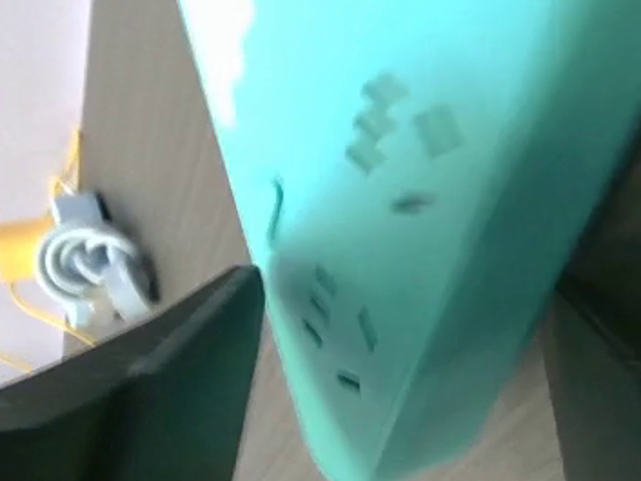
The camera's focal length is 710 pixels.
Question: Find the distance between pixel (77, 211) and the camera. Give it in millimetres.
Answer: 525

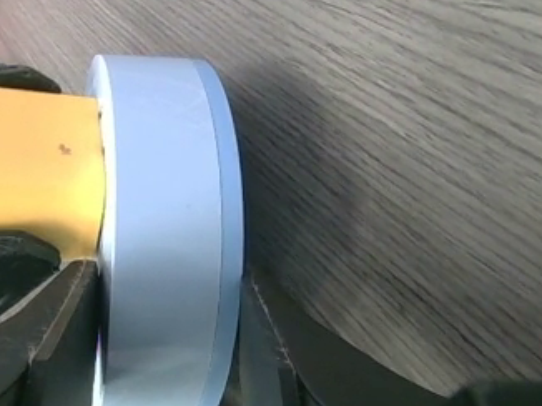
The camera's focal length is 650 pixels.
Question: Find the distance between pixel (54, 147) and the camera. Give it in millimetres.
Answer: 137

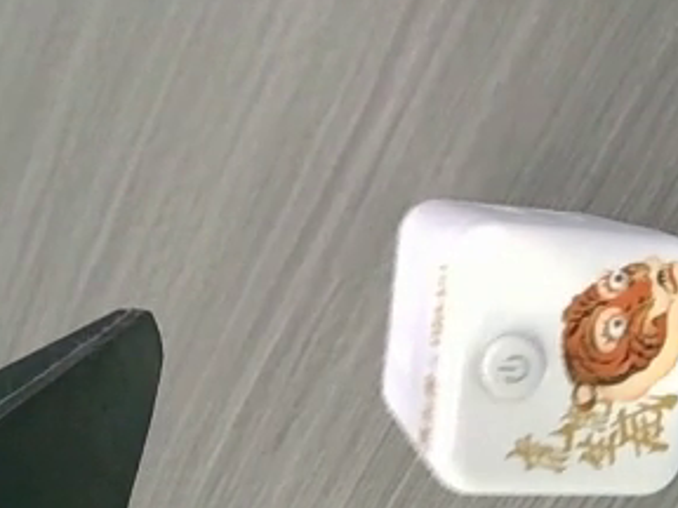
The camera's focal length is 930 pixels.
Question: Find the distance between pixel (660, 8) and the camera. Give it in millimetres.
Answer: 227

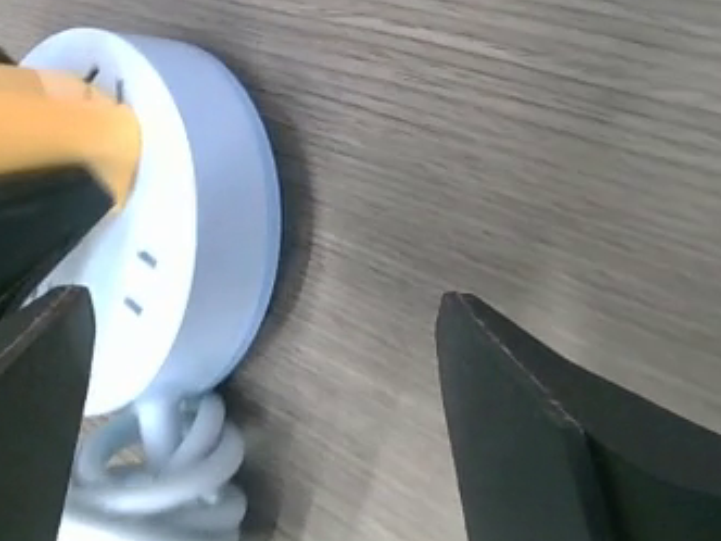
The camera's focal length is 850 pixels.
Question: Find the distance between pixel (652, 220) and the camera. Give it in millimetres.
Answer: 174

